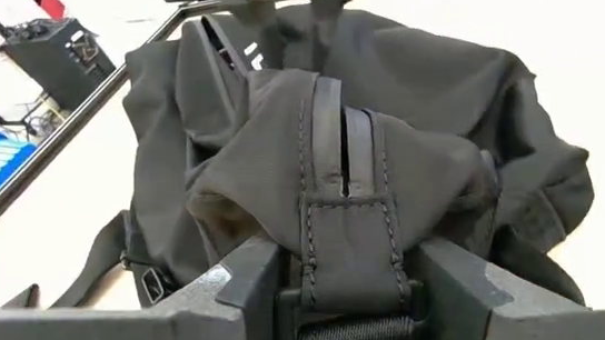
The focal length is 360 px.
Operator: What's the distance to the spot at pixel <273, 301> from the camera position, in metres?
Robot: 0.077 metres
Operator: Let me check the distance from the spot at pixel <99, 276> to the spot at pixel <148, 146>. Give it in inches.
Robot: 5.3 inches
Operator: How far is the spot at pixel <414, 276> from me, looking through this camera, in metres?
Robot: 0.086 metres
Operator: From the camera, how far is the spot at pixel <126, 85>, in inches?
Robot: 26.4 inches
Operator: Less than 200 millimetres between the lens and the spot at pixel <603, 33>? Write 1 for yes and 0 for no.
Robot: 0
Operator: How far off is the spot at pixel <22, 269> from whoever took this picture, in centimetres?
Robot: 42.0 centimetres
